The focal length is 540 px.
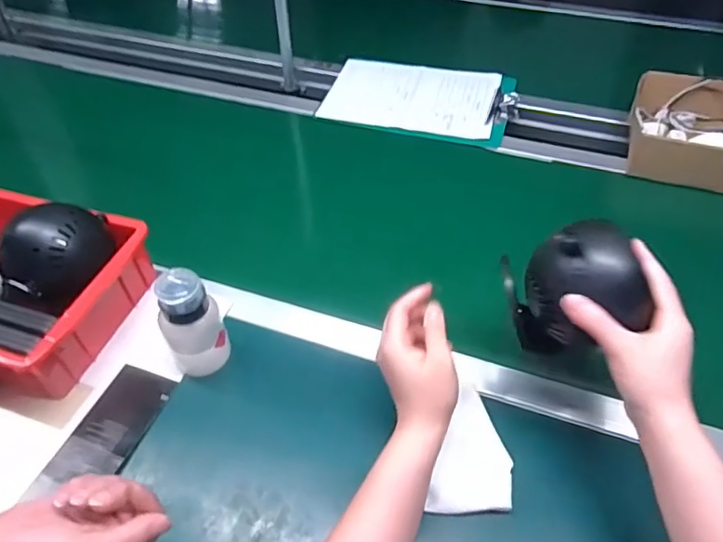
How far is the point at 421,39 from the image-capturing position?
129.1 centimetres

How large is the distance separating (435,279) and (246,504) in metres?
0.603

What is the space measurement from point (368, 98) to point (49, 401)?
66.1 cm

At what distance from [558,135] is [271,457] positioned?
683 millimetres

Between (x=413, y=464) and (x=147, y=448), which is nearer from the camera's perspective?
(x=413, y=464)

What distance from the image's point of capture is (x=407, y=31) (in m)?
1.276

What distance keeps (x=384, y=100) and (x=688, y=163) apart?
476 mm

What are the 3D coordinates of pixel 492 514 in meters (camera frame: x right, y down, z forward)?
(0.117, 0.217, 0.481)

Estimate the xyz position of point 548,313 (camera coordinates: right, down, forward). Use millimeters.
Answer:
(165, 37, 478)

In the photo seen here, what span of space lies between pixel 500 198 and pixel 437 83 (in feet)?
0.825

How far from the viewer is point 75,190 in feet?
4.697

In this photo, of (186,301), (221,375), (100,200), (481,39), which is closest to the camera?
(186,301)

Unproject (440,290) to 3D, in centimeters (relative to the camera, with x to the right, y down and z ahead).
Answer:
(14.6, 3.7, 99.5)

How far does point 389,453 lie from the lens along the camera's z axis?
445mm

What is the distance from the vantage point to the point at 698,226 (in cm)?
85.7

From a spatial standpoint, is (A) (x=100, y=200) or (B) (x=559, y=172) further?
(A) (x=100, y=200)

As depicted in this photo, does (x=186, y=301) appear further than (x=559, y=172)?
No

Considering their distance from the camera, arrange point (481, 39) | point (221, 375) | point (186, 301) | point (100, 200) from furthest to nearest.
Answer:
point (100, 200) > point (481, 39) > point (221, 375) > point (186, 301)

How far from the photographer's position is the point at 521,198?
867 mm

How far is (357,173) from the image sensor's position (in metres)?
1.363

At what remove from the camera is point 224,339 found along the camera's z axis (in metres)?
0.568

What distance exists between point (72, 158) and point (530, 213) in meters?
1.127

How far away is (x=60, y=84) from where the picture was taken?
1.199 m
